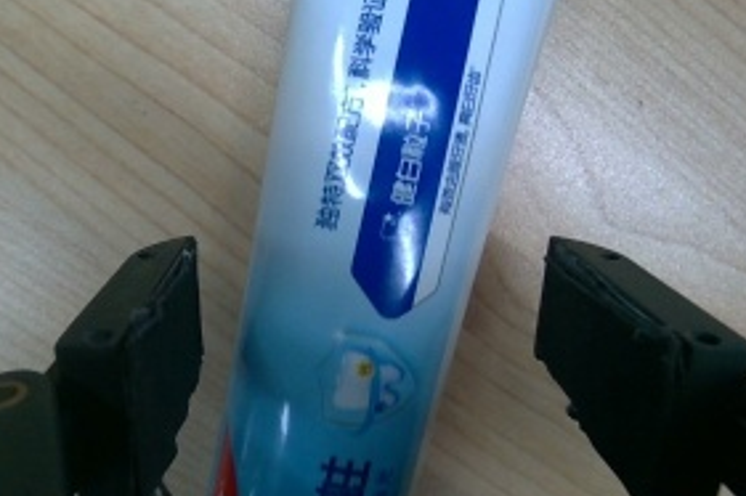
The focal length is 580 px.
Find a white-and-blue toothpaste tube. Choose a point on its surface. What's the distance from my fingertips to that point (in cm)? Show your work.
Where the fingertips would meet: pixel (365, 287), depth ≈ 11.2 cm
White-and-blue toothpaste tube: pixel (426, 1), depth ≈ 8.6 cm
Forward = object depth - fingertip depth = 8.6 - 11.2 = -2.6 cm
Right of the fingertips ≈ 0.7 cm
Down from the fingertips ≈ -4.5 cm
Distance = √(forward² + right² + down²) = √((-2.6)² + 0.7² + (-4.5)²) = 5.2 cm
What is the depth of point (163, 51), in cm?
12.0
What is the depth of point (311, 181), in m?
0.09
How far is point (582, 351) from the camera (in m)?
0.09
